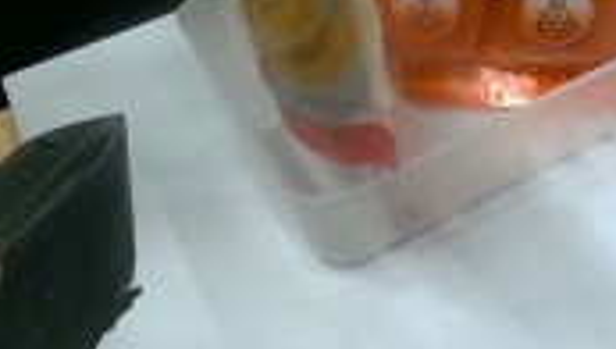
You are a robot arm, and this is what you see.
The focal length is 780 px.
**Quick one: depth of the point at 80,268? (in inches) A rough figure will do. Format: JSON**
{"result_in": 3}

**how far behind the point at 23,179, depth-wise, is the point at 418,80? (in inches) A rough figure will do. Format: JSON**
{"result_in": 14}

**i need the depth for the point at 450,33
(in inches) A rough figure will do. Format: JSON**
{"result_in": 16}

